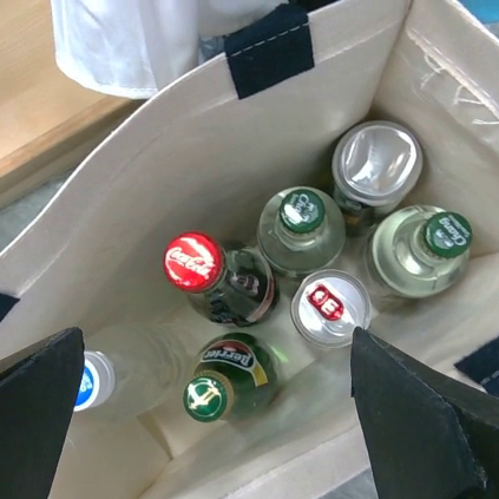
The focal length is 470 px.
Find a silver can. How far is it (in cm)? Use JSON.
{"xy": [330, 303], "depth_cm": 30.3}
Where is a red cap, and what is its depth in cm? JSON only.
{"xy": [194, 258], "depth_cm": 20.4}
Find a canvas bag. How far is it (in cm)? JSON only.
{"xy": [493, 164], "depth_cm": 23.3}
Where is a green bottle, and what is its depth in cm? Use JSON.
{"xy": [238, 362], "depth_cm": 31.1}
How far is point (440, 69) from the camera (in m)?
0.209
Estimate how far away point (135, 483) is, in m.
0.357
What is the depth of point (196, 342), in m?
0.445
